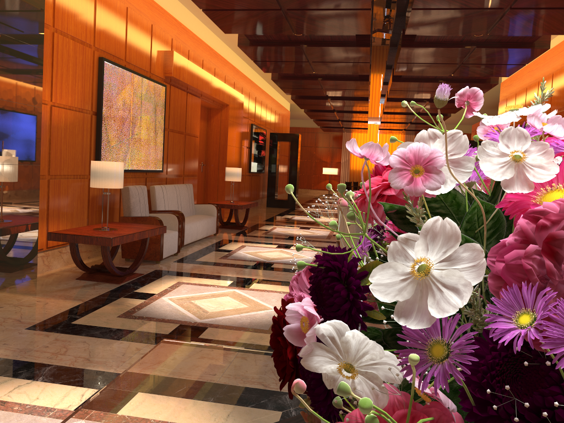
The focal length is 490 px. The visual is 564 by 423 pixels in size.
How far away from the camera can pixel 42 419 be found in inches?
93.7

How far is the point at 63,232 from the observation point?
494 centimetres

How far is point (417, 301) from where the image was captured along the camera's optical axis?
0.35 meters

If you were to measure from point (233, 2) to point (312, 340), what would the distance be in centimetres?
609

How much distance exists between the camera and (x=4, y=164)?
15.2 feet

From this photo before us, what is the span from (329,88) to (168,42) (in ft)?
15.2

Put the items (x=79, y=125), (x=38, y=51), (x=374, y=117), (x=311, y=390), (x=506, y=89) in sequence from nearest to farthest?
(x=311, y=390) → (x=38, y=51) → (x=79, y=125) → (x=506, y=89) → (x=374, y=117)

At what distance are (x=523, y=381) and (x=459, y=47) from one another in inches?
313

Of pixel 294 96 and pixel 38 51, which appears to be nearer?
pixel 38 51

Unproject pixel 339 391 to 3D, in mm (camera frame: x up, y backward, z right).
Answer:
(-126, -307, 36)

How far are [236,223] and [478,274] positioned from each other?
9.77 meters

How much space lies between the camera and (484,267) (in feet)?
1.07

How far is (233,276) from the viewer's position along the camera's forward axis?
18.7 ft

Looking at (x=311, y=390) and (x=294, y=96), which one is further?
(x=294, y=96)

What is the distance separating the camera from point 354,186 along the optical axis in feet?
74.9

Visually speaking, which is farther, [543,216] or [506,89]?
[506,89]

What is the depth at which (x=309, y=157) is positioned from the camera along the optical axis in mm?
27682

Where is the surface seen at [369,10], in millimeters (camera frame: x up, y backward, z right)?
(2225, -5974, 1075)

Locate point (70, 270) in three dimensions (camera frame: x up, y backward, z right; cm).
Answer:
(-90, -562, -244)

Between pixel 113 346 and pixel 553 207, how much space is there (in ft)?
11.3

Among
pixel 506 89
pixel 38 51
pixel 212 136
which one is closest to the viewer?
pixel 38 51

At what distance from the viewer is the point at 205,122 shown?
11.5 m

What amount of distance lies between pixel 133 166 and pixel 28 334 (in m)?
3.90
